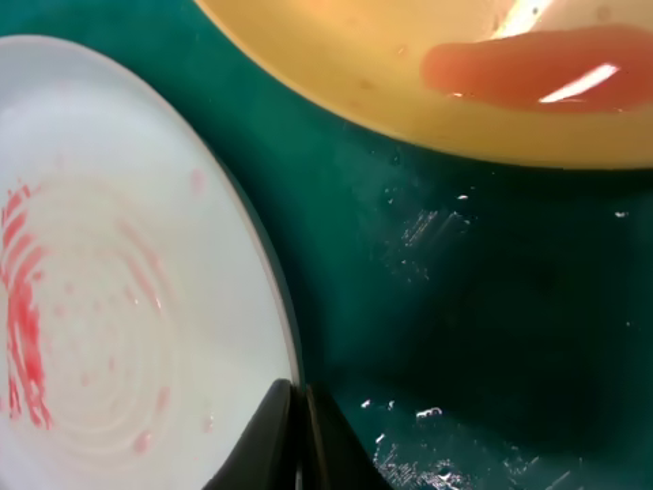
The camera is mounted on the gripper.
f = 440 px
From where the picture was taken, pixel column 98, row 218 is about 13 cm away.
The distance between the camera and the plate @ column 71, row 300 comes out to 14 cm.
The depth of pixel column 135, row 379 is 13 cm.
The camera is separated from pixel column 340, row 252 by 11 cm.
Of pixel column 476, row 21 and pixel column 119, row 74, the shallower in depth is pixel column 476, row 21.
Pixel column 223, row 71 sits 12 cm from the camera.
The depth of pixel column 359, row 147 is 10 cm.
